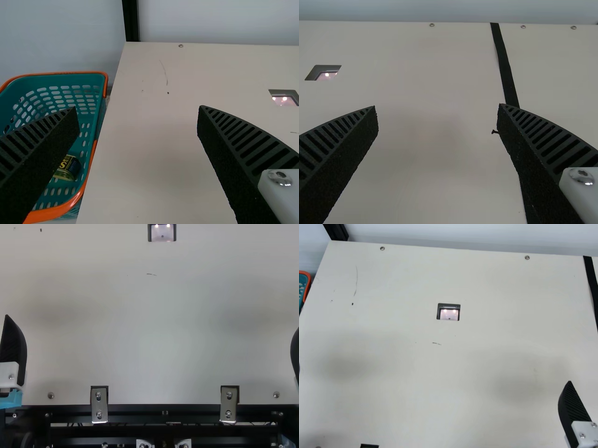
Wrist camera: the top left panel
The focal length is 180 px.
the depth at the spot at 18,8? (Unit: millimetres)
Roughly 545 millimetres.
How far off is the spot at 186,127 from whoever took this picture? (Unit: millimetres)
Depth: 350 millimetres.
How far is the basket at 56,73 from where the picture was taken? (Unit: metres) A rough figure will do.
That's 0.54 metres.
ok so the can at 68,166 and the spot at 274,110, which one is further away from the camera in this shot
The can at 68,166 lies farther out.
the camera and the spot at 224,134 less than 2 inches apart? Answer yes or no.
No.
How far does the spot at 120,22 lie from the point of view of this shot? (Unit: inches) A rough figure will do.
The depth is 22 inches.
